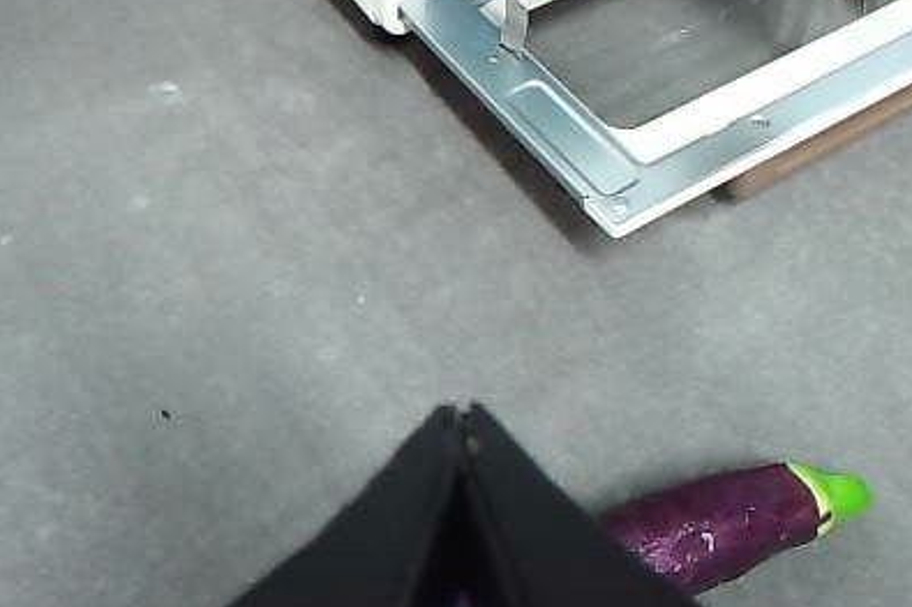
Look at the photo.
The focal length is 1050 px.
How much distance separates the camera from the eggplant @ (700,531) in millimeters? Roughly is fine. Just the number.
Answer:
324
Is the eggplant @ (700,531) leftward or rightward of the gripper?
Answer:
right
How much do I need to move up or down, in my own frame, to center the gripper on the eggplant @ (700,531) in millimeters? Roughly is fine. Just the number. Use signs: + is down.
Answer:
131
